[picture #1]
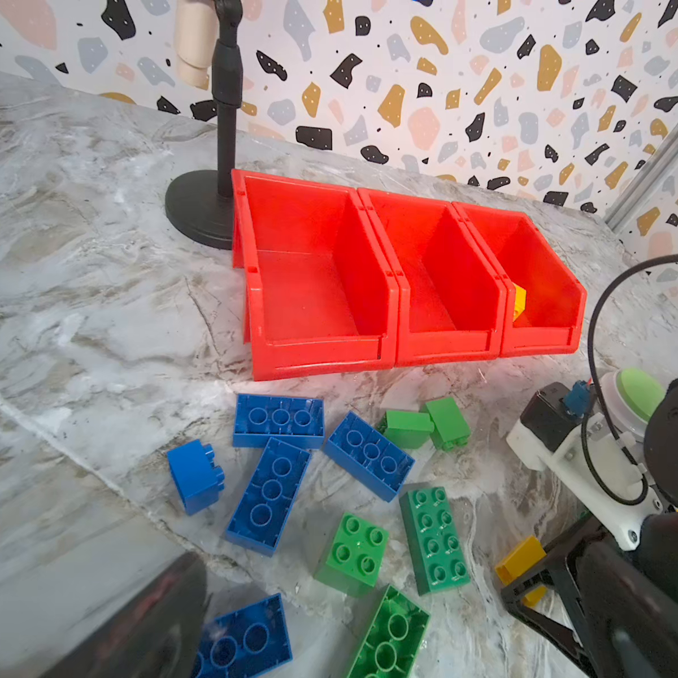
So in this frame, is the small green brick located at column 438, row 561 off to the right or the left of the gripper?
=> Right
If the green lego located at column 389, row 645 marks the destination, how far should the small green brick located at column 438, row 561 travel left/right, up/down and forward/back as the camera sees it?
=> 1.3 in to the left, 1.0 in down, 1.6 in back
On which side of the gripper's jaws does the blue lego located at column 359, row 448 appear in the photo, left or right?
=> Left
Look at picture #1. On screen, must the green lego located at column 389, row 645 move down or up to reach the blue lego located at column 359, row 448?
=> Up
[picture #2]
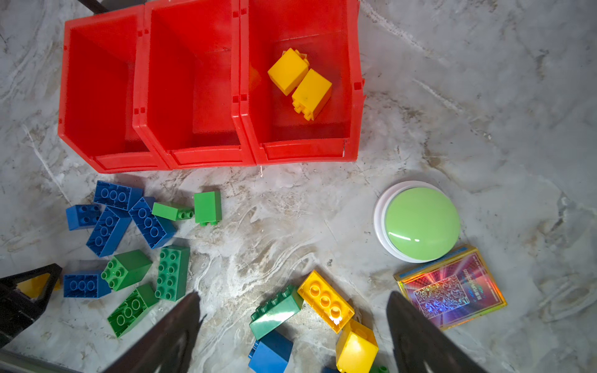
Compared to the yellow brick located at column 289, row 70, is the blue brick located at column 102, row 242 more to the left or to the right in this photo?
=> Left
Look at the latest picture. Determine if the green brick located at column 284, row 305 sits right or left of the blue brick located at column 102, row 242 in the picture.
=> Right
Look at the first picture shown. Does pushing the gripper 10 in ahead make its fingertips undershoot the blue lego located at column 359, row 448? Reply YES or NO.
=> NO
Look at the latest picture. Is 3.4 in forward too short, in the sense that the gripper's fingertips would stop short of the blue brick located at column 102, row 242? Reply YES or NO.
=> YES
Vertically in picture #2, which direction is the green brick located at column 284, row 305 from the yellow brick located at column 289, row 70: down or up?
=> Down
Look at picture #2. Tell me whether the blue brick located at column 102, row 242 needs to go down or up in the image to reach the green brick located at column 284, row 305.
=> Down
